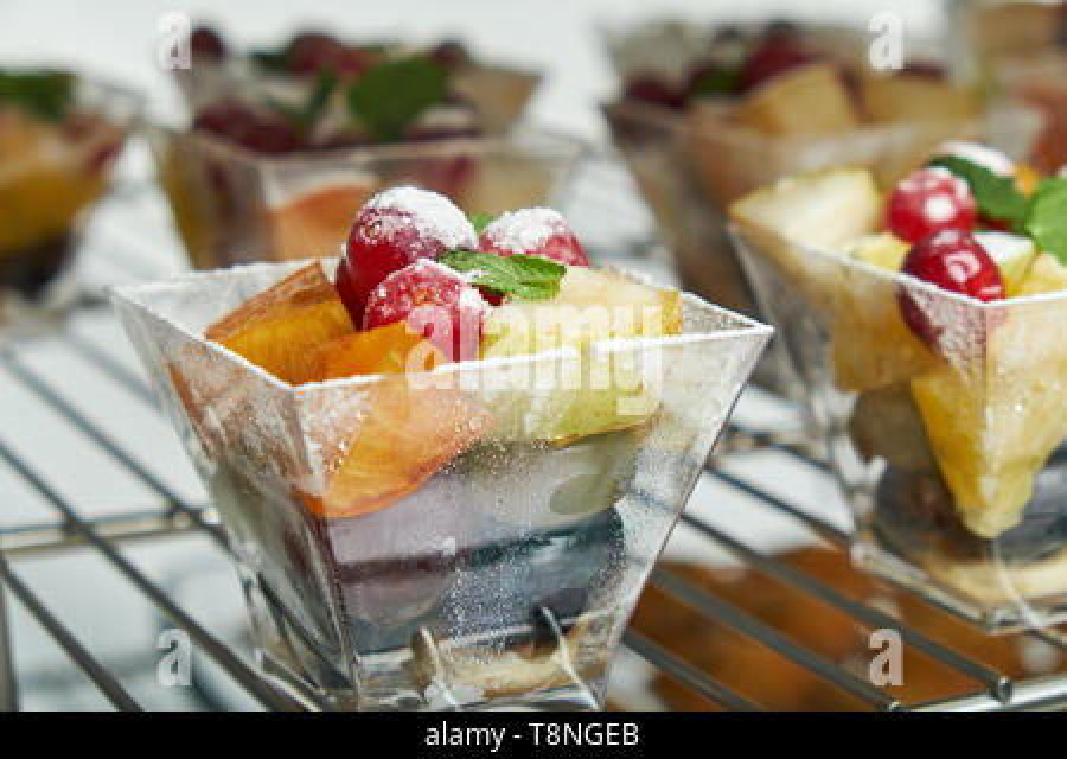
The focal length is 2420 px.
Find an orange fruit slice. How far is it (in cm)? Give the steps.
Position in the image: (387, 423)
Opposite edges: (356, 515), (416, 333)
Size in pixels = sqrt((416 - 356)**2 + (515 - 333)**2) = 192 px
True size ~ 2.1 cm
Distance from the camera = focal length * true size / size in pixels = 2420 * 2.1 / 192 = 26.5 cm
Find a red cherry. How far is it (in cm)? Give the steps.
Position in the image: (397, 240)
Opposite edges: (337, 283), (451, 202)
Size in pixels = sqrt((451 - 337)**2 + (283 - 202)**2) = 140 px
True size ~ 1.6 cm
Distance from the camera = focal length * true size / size in pixels = 2420 * 1.6 / 140 = 27.7 cm
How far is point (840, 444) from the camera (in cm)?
34.9
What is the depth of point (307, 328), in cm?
27.8
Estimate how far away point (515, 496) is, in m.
0.275
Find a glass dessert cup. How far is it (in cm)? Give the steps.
Position in the image: (461, 520)
Opposite edges: (200, 473), (674, 515)
Size in pixels = sqrt((674 - 200)**2 + (515 - 473)**2) = 476 px
True size ~ 5.5 cm
Distance from the camera = focal length * true size / size in pixels = 2420 * 5.5 / 476 = 28.0 cm
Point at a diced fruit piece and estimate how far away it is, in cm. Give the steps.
Position in the image: (582, 368)
Opposite edges: (494, 432), (657, 288)
Size in pixels = sqrt((657 - 494)**2 + (432 - 288)**2) = 217 px
True size ~ 2.4 cm
Distance from the camera = focal length * true size / size in pixels = 2420 * 2.4 / 217 = 26.8 cm
